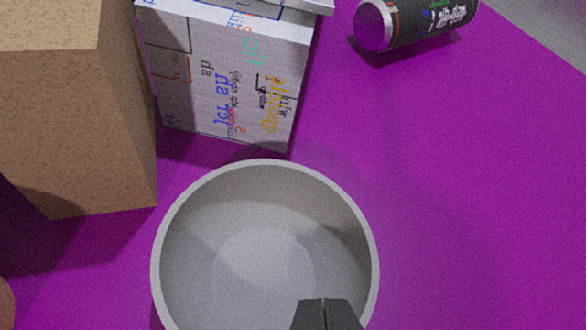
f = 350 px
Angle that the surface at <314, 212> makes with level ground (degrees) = 58
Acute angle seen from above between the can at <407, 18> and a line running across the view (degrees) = 31
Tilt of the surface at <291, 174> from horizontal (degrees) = 87
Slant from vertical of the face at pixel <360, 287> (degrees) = 11
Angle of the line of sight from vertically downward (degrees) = 35
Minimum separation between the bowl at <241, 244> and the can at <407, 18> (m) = 0.182
